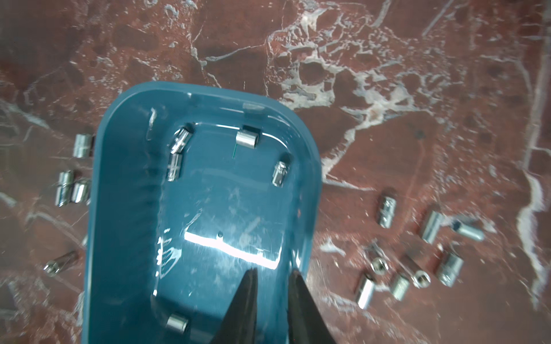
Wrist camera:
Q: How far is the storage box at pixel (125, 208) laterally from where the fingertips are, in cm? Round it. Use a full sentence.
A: Lining my fingers up with the storage box at pixel (125, 208) takes a sideways move of 13 cm to the left.
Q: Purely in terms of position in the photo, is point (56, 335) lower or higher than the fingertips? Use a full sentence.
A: In the photo, point (56, 335) appears lower than the fingertips.
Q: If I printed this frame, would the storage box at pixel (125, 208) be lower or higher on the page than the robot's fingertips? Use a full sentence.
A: In the frame, the storage box at pixel (125, 208) appears higher than the robot's fingertips.
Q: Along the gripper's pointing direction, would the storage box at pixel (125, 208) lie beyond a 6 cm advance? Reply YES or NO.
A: YES.
